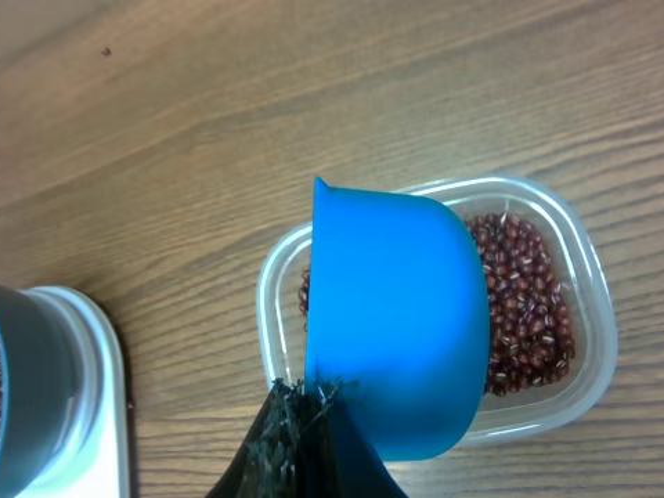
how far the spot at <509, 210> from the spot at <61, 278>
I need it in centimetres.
35.7 cm
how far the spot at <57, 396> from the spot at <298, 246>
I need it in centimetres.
18.8 cm
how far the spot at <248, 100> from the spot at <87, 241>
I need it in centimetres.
18.2 cm
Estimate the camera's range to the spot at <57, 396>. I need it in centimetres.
27.8 cm
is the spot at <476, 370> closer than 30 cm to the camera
Yes
